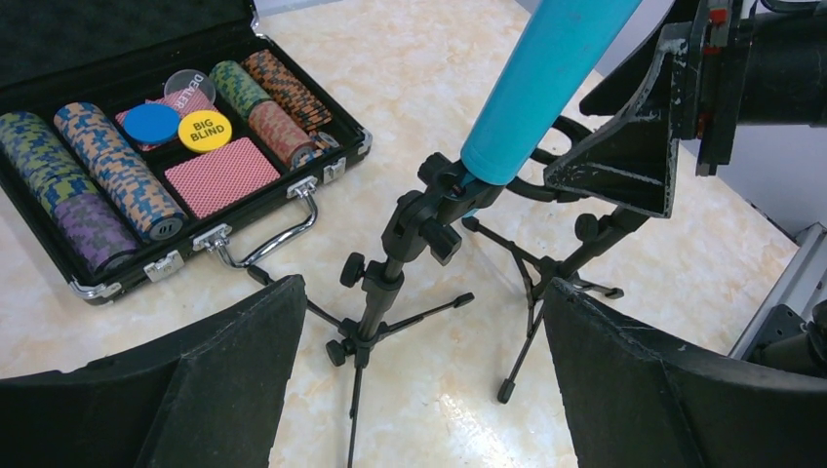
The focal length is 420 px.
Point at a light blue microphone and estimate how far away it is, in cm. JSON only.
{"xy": [572, 28], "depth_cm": 15.4}
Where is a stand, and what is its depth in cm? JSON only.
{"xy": [601, 233], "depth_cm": 32.1}
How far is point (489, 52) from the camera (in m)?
0.666
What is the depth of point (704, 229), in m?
0.575
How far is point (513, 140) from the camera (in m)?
0.193
